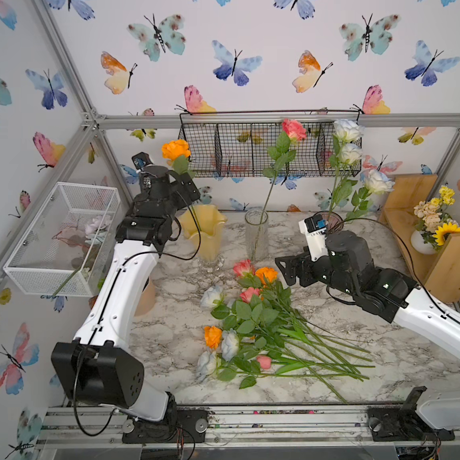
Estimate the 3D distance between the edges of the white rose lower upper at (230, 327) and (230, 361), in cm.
8.8
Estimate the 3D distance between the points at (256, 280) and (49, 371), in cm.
63.3
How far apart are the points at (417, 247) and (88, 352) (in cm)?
95.0
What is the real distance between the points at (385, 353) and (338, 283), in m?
0.43
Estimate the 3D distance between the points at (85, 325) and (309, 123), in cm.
81.2
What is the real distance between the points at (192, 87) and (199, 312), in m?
0.69
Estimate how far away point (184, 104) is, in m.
0.94
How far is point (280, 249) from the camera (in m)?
1.11
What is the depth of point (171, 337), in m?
0.91
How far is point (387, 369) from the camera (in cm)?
84.8
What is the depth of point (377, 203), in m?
1.22
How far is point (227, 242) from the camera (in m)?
1.14
